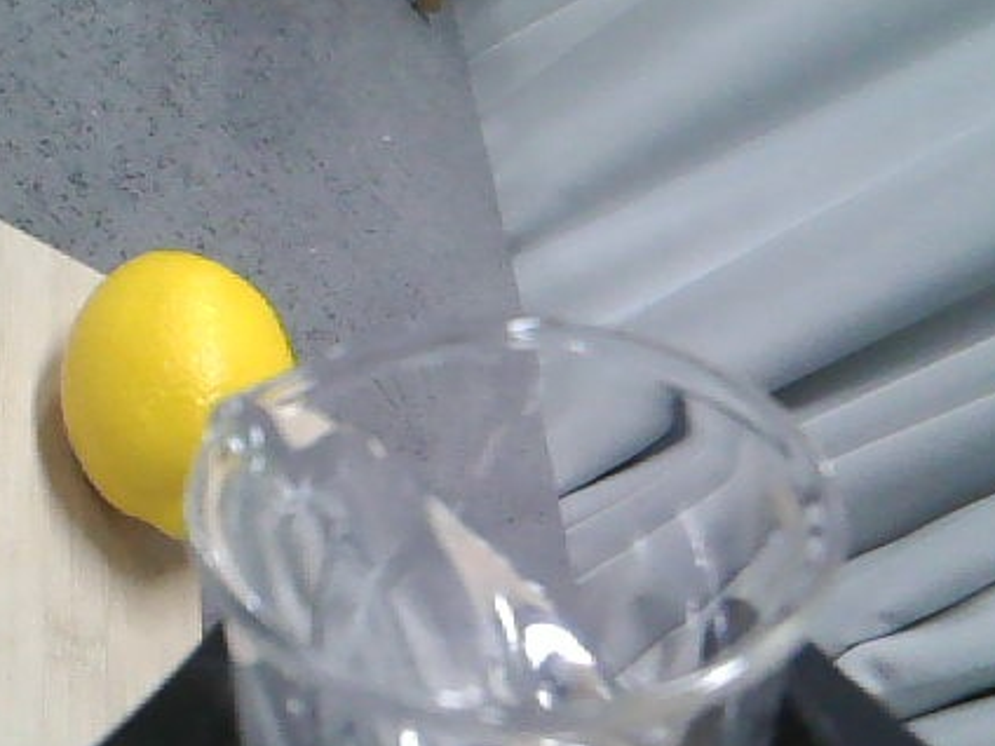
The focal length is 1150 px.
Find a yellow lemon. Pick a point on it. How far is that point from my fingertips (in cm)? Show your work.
Where the fingertips would meet: at (517, 685), depth ≈ 11.7 cm
Yellow lemon: at (177, 388), depth ≈ 30.7 cm
Forward = object depth − fingertip depth = 30.7 − 11.7 = 19.0 cm
Right of the fingertips ≈ -9.0 cm
Down from the fingertips ≈ -2.8 cm
Distance = √(forward² + right² + down²) = √(19.0² + (-9.0)² + (-2.8)²) = 21.2 cm
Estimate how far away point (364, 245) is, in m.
0.605
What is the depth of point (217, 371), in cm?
31.3
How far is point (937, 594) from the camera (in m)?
0.542
